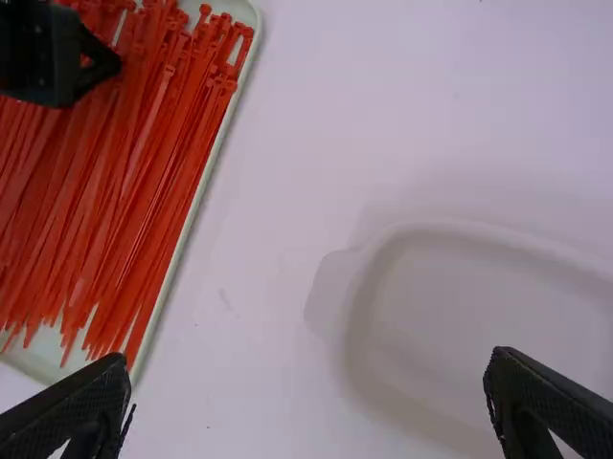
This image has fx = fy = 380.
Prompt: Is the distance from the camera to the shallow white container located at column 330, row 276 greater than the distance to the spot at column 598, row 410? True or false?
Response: True

